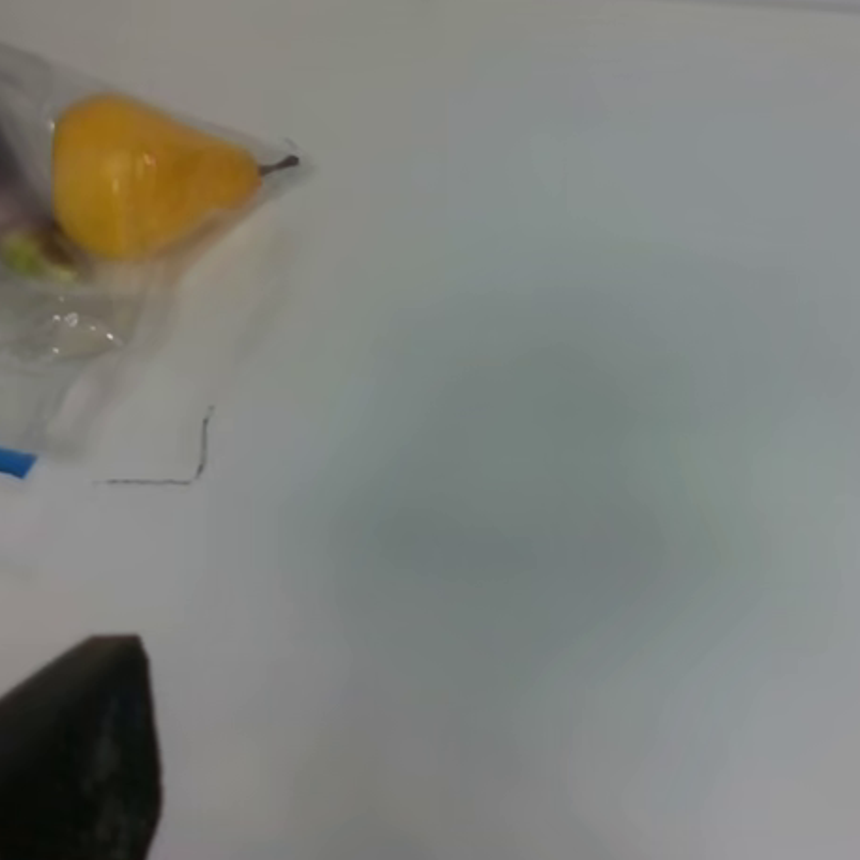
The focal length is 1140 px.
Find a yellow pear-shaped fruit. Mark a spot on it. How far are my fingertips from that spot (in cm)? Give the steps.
Where the fingertips would meet: at (558, 705), depth ≈ 12.0 cm
Yellow pear-shaped fruit: at (138, 169), depth ≈ 50.6 cm
Ahead = object depth − fingertip depth = 50.6 − 12.0 = 38.6 cm
Right of the fingertips ≈ -17.7 cm
Down from the fingertips ≈ -14.0 cm
Straight-line distance = √(ahead² + right² + down²) = √(38.6² + (-17.7)² + (-14.0)²) = 44.7 cm
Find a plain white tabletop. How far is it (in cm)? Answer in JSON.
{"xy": [680, 438], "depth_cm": 48.9}
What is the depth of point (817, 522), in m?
0.463
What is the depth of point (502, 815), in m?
0.381
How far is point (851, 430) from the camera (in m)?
0.496
